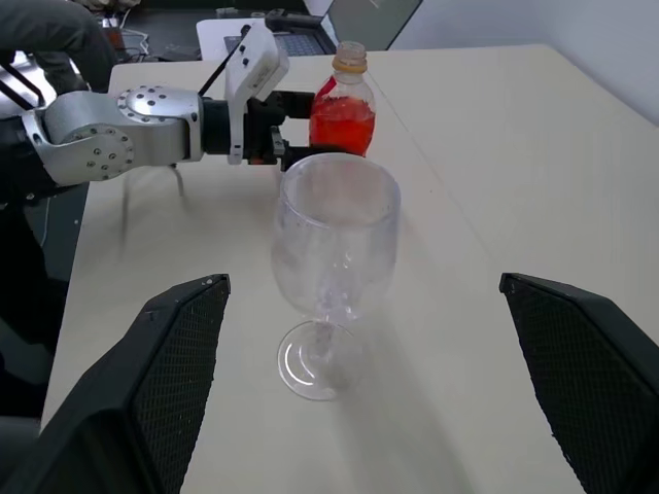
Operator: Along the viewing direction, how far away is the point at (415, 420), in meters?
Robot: 0.290
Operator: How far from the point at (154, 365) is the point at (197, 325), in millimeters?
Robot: 19
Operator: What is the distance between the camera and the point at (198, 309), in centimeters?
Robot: 8.2
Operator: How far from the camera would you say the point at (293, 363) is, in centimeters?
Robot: 31.1
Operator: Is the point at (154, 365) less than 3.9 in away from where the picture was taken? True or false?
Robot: true
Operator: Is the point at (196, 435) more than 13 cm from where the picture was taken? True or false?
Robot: false
